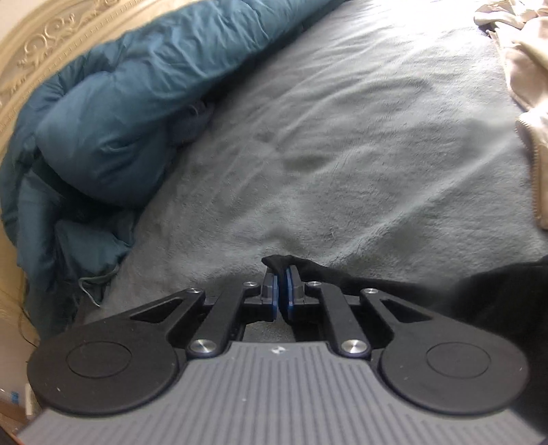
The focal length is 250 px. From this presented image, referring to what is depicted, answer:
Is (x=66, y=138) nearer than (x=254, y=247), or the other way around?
(x=254, y=247)

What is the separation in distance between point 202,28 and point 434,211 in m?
0.580

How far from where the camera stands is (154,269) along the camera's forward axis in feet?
1.110

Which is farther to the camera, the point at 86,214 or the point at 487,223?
the point at 86,214

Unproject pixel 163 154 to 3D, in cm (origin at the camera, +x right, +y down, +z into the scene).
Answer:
(-24.0, -12.0, 48.7)

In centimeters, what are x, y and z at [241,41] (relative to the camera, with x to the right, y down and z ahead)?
(-8.0, -37.9, 47.1)

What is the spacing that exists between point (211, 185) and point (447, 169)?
1.009 ft

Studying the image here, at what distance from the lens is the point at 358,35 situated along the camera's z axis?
1.328 feet

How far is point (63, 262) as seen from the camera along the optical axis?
39.4 centimetres

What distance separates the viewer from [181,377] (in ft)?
0.153

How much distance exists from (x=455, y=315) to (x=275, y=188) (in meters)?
0.222

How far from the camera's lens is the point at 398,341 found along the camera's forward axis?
2.24 inches

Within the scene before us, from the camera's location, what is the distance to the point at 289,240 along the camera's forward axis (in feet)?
0.756

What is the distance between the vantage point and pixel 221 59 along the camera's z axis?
0.454m

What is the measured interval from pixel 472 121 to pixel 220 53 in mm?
479

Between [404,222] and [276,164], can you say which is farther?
[276,164]

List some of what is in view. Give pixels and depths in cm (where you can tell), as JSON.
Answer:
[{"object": "blanket", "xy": [343, 137], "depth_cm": 26.7}, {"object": "carved headboard", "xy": [51, 45]}, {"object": "beige garment", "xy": [527, 86]}, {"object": "black garment", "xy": [480, 291], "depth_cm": 9.8}, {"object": "rumpled teal duvet", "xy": [113, 113], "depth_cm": 35.4}]

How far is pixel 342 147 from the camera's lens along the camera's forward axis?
0.259 metres
